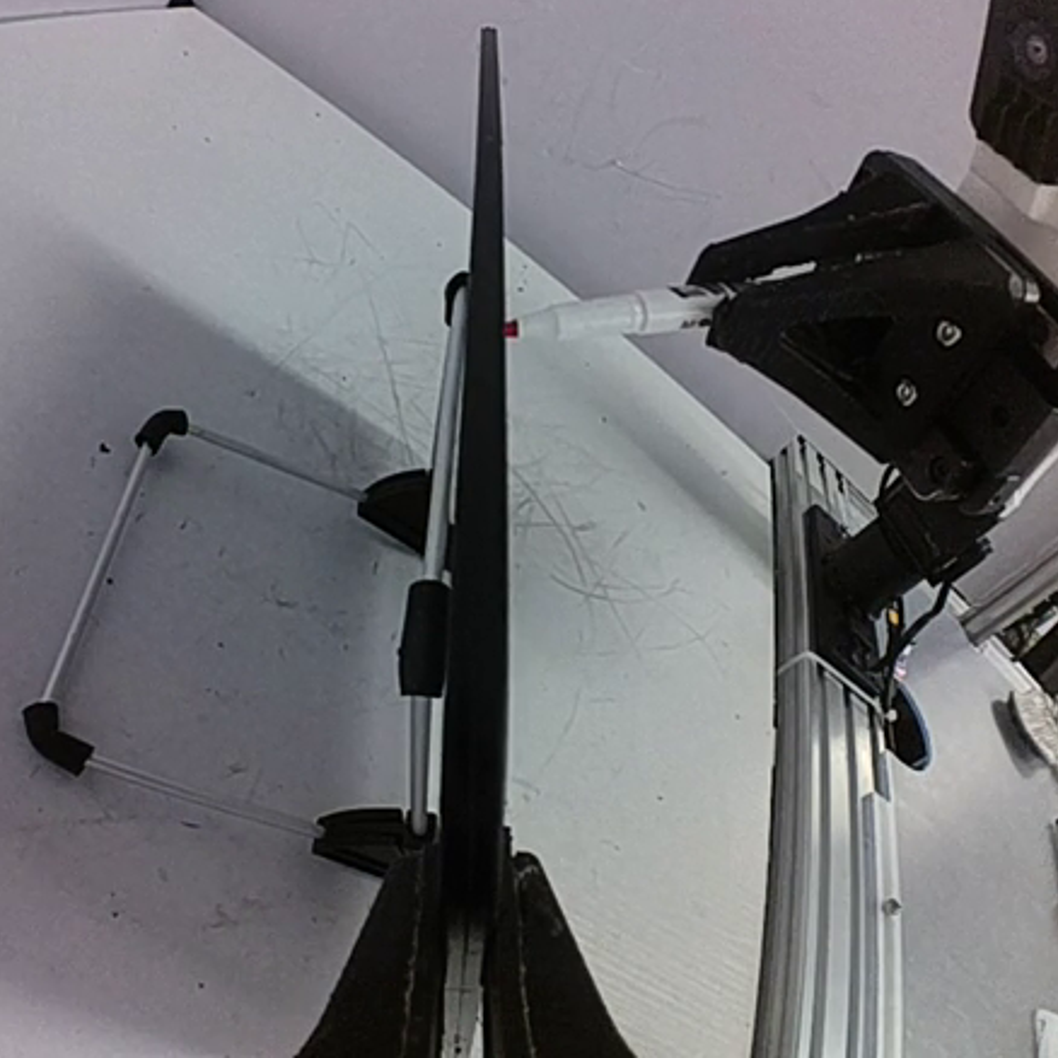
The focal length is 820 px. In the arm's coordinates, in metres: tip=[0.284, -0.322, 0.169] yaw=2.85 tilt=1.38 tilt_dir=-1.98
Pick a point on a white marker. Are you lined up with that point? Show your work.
White marker: pixel (682, 307)
Going straight down, the gripper lands at: (151, 1037)
Offset right in the image ~ 0.030 m
Offset up in the image ~ 0.122 m
Image right, in the arm's axes = (cos(yaw), sin(yaw)) = (cos(2.85), sin(2.85)) = (-0.958, 0.287)
Image up, in the arm's axes = (-sin(yaw), cos(yaw)) = (-0.287, -0.958)
Move = offset right * image right + offset up * image up = 0.030 * (-0.958, 0.287) + 0.122 * (-0.287, -0.958) = (-0.064, -0.108) m
Goal = tip + move = (0.284, -0.322) + (-0.064, -0.108) = (0.220, -0.430) m
Length of the move = sqrt((-0.064)**2 + (-0.108)**2) = 0.126 m
Lined up (within 0.02 m)? 0.126 >= 0.02, so no
